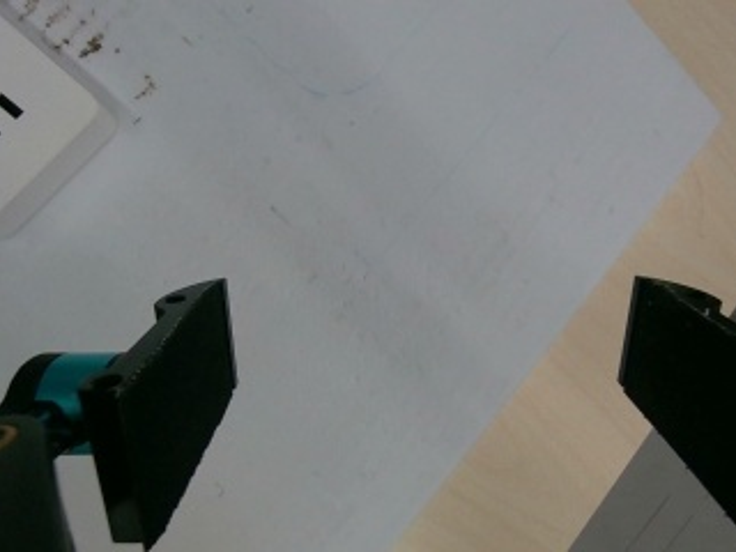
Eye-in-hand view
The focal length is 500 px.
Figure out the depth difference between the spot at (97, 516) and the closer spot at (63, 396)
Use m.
That's about 0.190 m.
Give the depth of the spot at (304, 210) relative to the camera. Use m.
0.285 m or so.
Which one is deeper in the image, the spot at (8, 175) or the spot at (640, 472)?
The spot at (640, 472) is the more distant one.
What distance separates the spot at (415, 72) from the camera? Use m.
About 0.299 m.
